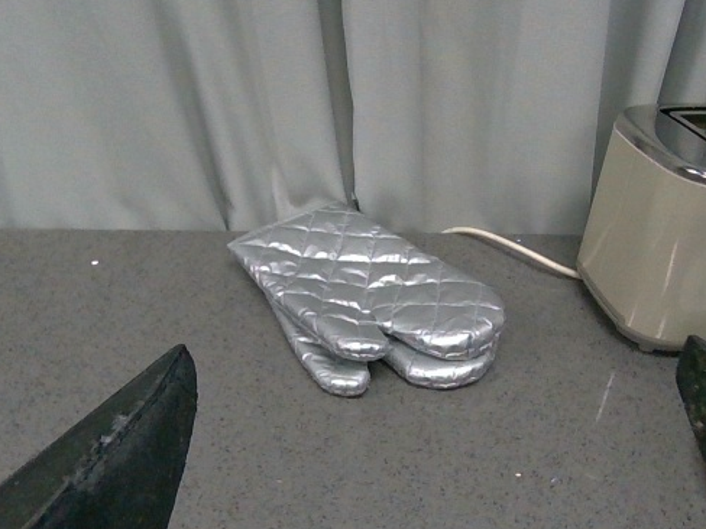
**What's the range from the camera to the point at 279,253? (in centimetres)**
57.6cm

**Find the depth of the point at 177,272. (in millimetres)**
611mm

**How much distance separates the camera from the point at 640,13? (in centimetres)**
53.1cm

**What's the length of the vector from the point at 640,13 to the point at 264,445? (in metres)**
0.514m

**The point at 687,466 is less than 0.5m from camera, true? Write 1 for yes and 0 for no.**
1

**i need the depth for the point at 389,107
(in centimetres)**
57.9cm

